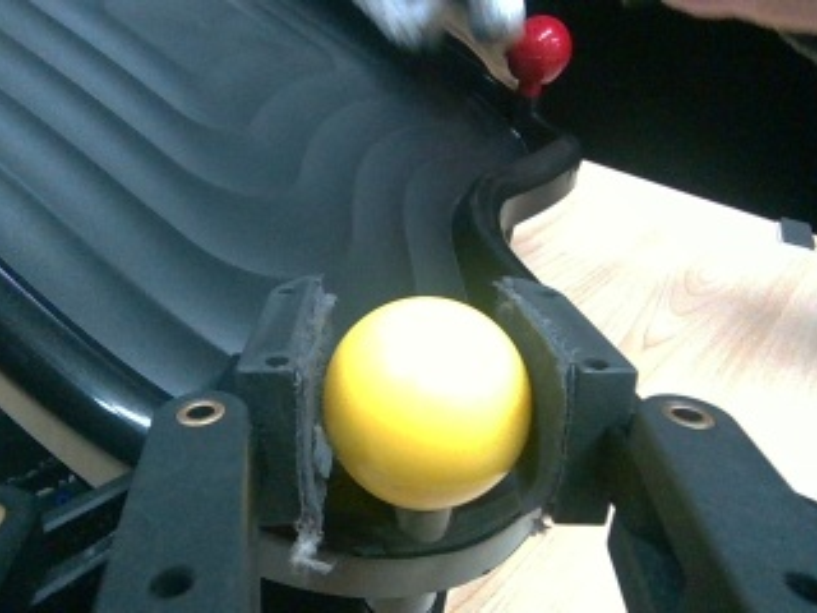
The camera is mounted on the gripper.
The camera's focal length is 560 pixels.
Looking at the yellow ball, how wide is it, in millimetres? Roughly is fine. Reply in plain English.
About 31 millimetres.
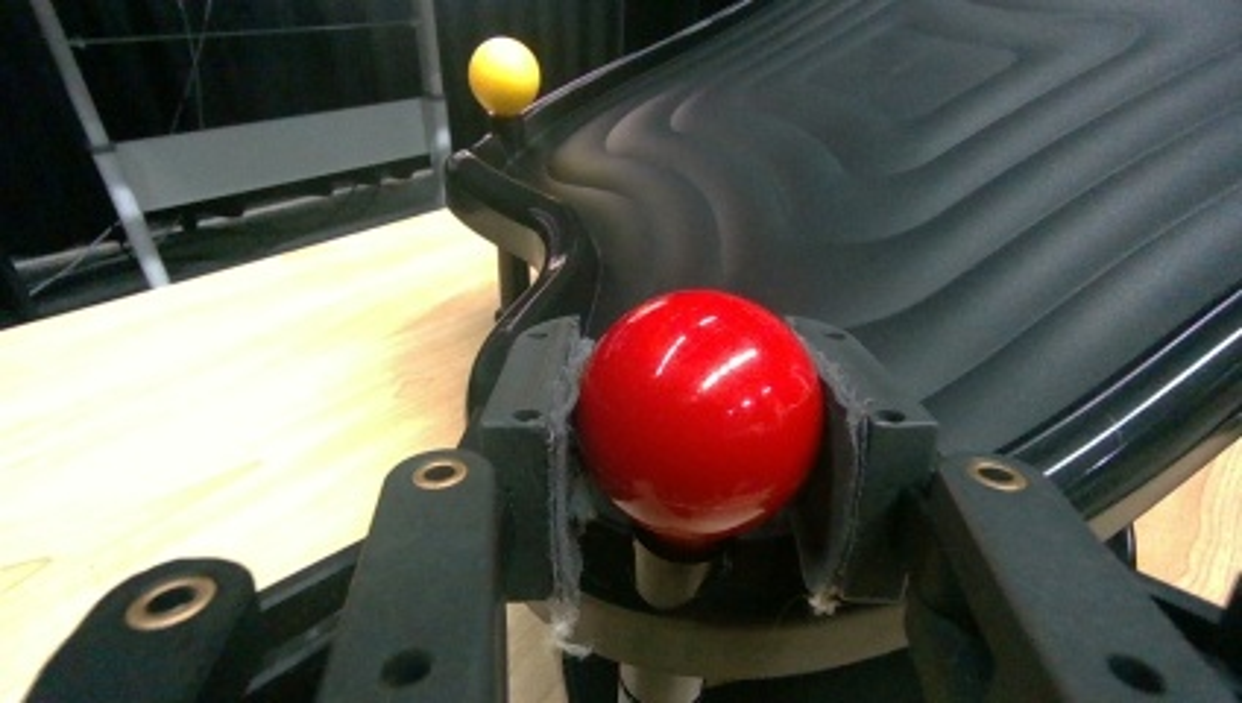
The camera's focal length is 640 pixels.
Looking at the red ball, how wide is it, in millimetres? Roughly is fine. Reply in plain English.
About 33 millimetres.
